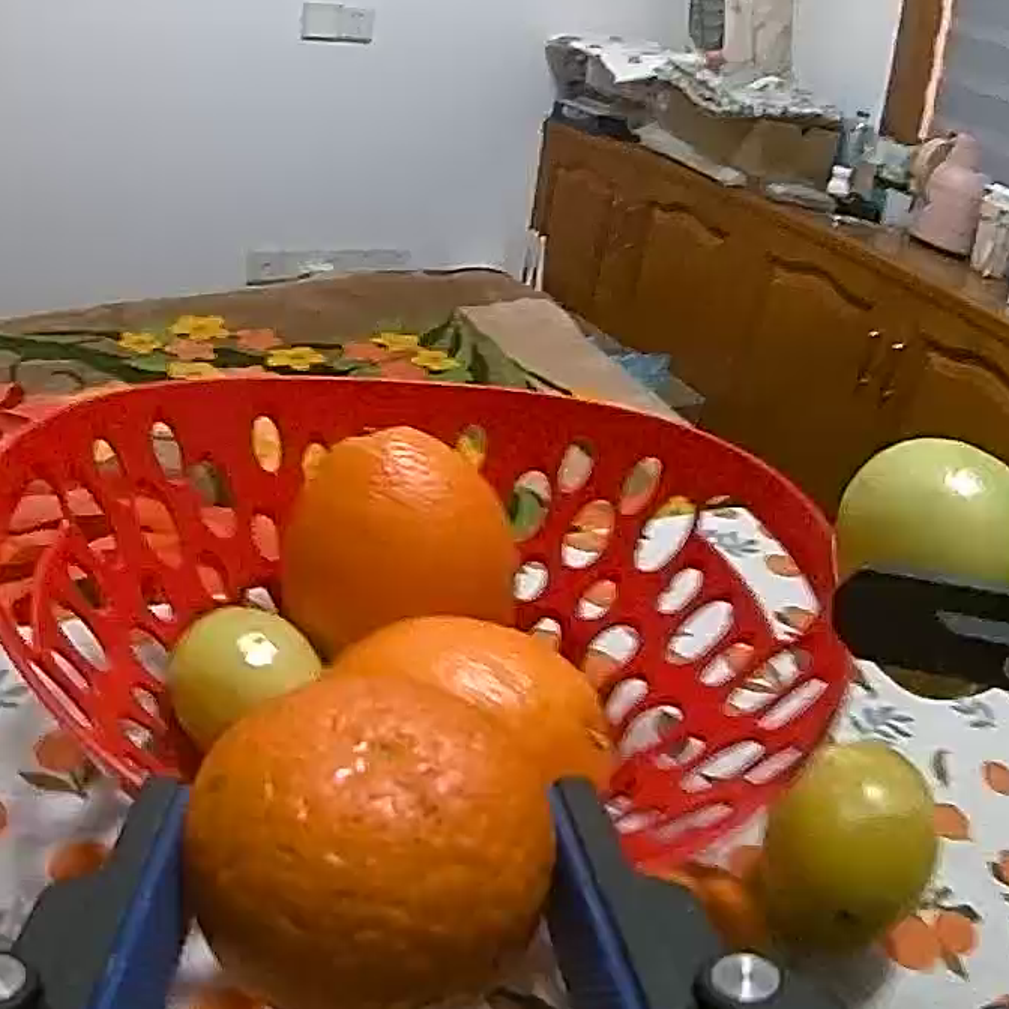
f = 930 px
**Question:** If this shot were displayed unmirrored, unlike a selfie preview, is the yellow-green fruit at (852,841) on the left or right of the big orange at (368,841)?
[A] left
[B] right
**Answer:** [B]

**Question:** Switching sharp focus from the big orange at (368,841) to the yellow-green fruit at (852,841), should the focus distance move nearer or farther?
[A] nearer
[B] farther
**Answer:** [B]

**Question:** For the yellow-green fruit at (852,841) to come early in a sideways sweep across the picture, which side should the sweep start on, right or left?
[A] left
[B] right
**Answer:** [B]

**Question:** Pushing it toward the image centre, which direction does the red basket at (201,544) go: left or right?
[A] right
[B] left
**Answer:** [A]

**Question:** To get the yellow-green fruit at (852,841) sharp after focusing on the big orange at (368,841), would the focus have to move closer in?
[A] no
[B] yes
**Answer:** [A]

